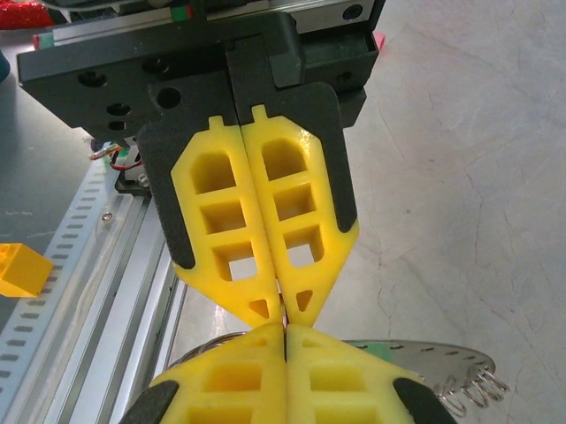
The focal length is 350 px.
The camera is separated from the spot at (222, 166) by 9.4 centimetres.
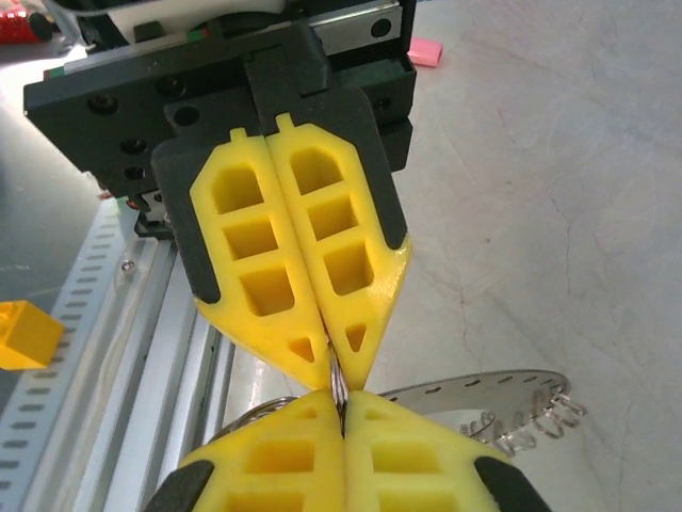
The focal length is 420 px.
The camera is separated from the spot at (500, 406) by 20.5 centimetres.
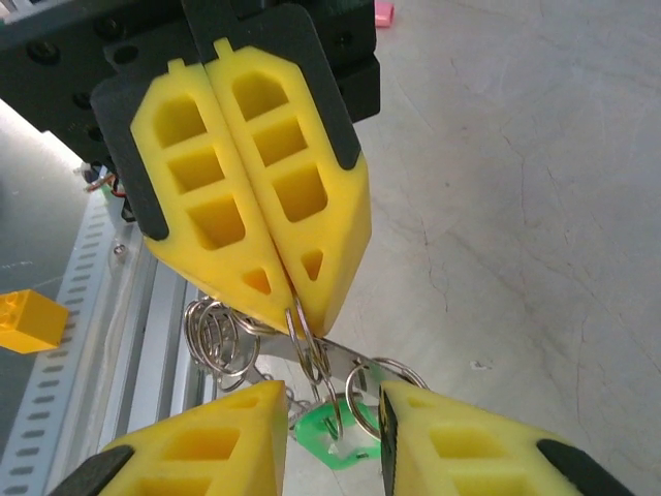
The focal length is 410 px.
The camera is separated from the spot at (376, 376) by 10.2 centimetres.
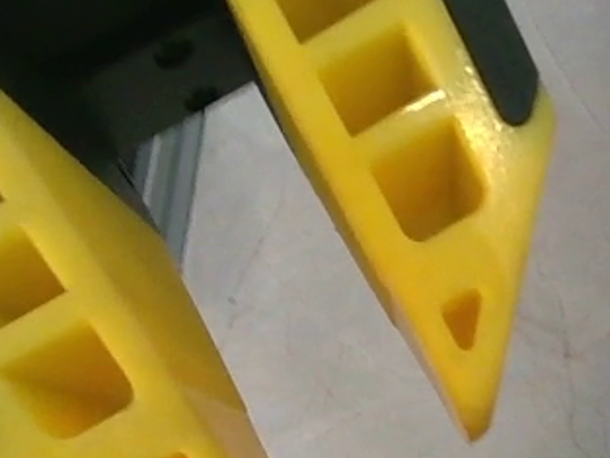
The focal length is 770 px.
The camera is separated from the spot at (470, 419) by 8.3 centimetres.
